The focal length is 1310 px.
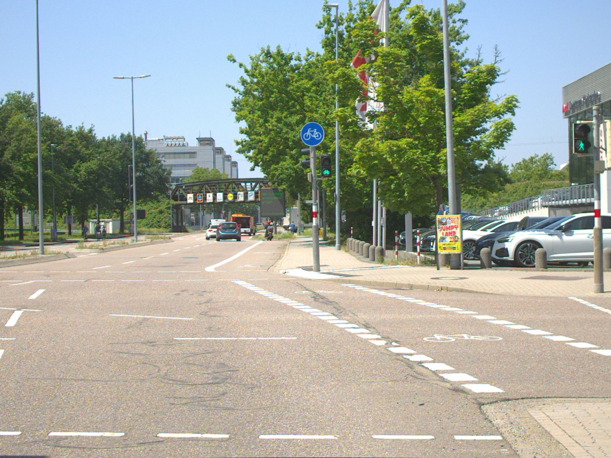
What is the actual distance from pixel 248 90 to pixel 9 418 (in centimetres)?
5814

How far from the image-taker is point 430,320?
1725 centimetres

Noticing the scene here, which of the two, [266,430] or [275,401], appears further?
[275,401]

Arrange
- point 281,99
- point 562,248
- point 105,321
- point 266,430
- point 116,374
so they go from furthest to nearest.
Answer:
point 281,99
point 562,248
point 105,321
point 116,374
point 266,430

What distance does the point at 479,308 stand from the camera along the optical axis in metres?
19.5

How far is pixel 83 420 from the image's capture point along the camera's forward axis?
9307 millimetres

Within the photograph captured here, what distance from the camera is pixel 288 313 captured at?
18.7 m

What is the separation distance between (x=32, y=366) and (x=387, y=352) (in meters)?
3.64

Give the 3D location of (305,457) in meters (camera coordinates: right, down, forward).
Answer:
(0.00, 1.38, 7.99)

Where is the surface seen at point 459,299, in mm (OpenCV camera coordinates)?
(2527, 1147, 21494)

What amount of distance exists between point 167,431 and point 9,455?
1181 mm

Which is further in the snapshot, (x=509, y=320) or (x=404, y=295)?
(x=404, y=295)

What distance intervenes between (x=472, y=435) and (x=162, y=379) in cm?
363

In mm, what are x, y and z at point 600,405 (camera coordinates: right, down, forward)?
(2276, 1353, 10084)

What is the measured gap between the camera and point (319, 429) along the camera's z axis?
9.02 metres

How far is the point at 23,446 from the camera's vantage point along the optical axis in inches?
329

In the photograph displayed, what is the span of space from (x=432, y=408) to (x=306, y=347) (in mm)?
4272

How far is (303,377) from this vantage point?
1160 centimetres

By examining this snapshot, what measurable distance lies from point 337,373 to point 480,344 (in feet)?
9.31

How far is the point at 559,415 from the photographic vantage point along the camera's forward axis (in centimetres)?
950

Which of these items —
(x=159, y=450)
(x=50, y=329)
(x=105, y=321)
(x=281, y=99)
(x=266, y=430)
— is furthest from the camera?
(x=281, y=99)

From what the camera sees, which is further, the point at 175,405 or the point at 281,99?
the point at 281,99

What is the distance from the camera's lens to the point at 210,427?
895 cm
